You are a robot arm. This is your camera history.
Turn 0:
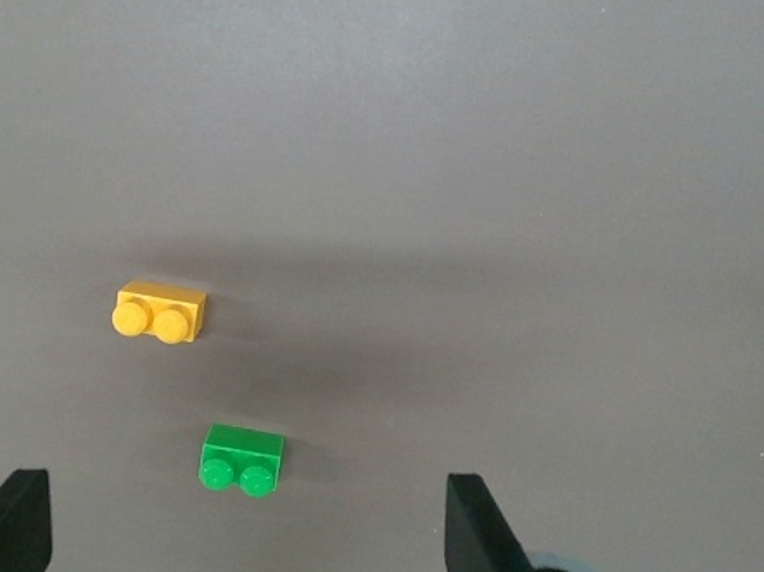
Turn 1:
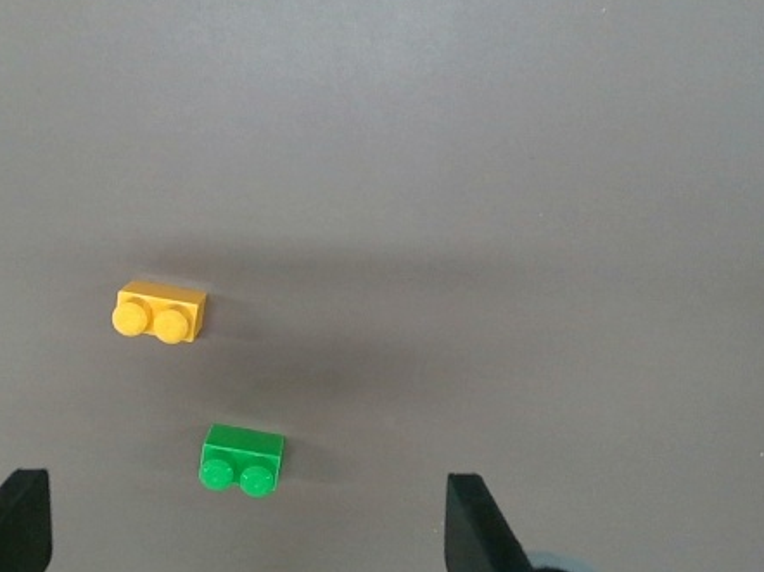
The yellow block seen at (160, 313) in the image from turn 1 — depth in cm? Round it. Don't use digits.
fifty-one centimetres
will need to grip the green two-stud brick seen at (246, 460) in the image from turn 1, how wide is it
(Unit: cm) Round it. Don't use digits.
six centimetres
